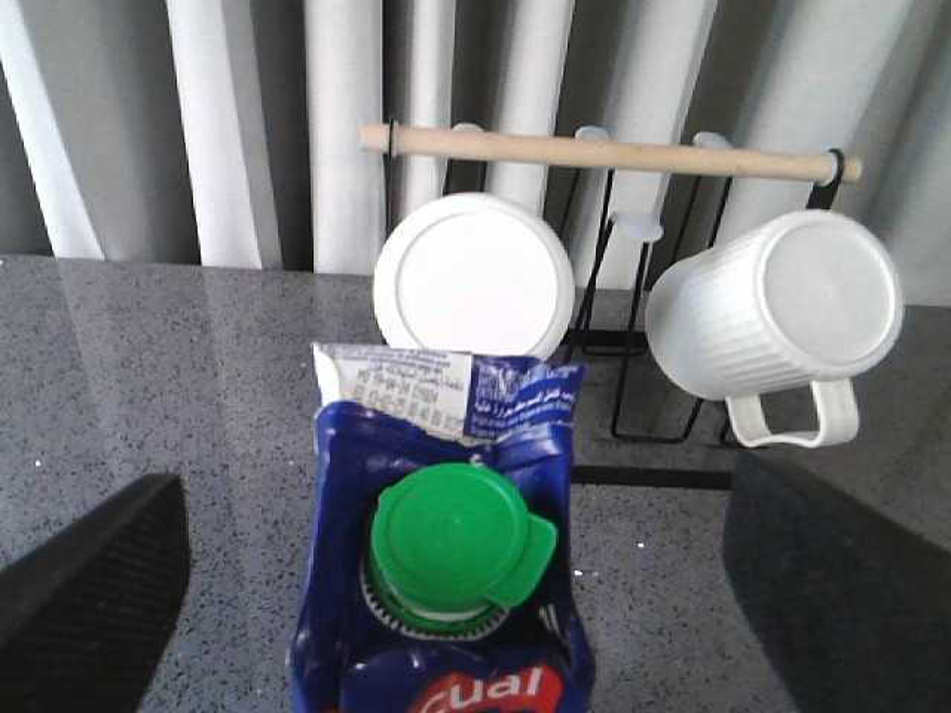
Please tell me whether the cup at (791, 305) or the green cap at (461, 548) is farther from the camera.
the cup
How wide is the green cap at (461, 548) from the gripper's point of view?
34 mm
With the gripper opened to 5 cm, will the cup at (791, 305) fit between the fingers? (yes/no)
no
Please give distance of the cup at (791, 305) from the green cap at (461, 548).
229 mm
